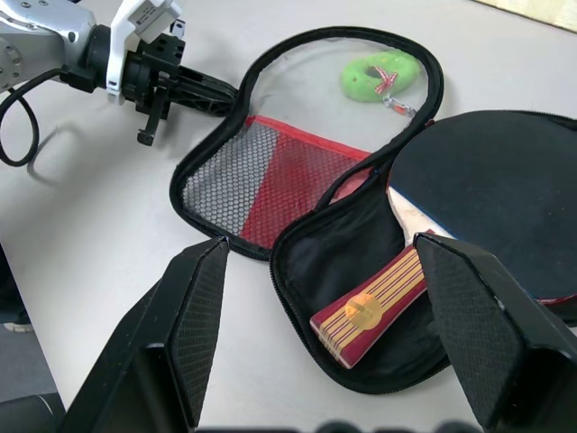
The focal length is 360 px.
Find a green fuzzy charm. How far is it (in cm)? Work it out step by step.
Location: (363, 85)
Opposite edges: (342, 88), (420, 65)
Size in the image = √((420 - 342)² + (88 - 65)²) = 81 px
Physical size ≈ 8.2 cm
Depth = focal length · physical size / size in the image = 360 · 8.2 / 81 = 36.4 cm
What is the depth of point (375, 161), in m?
0.28
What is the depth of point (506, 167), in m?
0.27
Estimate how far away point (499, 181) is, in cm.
25.8
